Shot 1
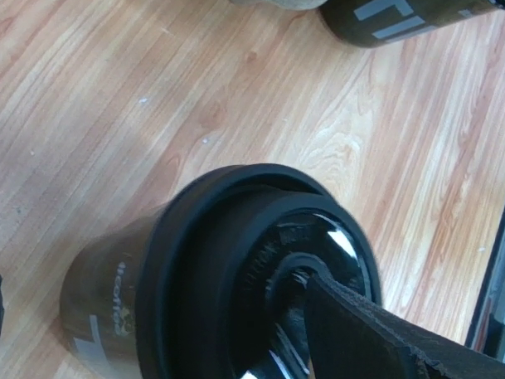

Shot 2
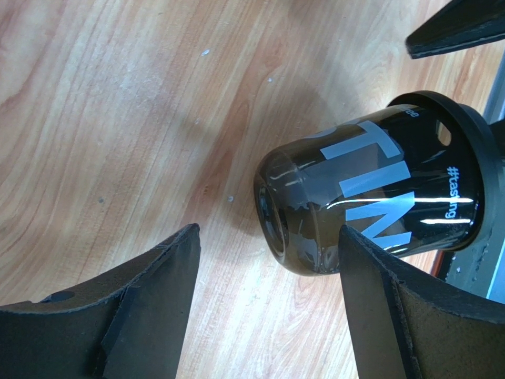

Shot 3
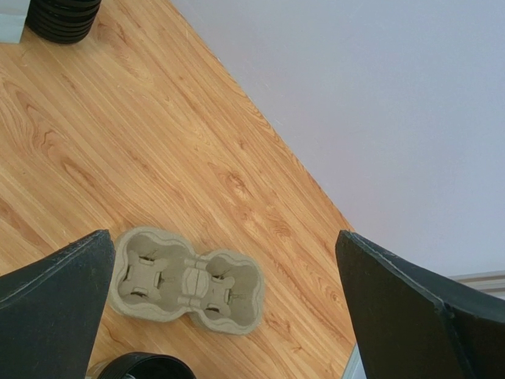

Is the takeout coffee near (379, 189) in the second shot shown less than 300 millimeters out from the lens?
yep

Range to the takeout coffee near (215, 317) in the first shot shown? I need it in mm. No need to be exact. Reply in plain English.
I'd say 138 millimeters.

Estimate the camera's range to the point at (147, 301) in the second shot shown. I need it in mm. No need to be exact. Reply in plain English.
Roughly 87 millimeters.

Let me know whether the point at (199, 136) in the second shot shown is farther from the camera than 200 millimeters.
nope

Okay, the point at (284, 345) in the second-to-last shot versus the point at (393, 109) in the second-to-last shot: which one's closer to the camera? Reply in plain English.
That would be the point at (393, 109) in the second-to-last shot.

